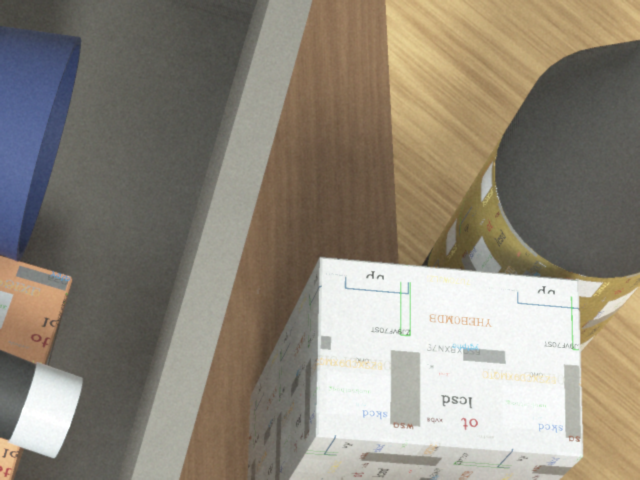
est. distance the box located at (421, 378) to the spot at pixel (563, 398): 5.1 cm.
camera-to-box located at (421, 378) distance: 75.8 cm.
the spot at pixel (563, 398) distance to camera: 76.5 cm.
viewer distance to the spot at pixel (266, 133): 71.5 cm.
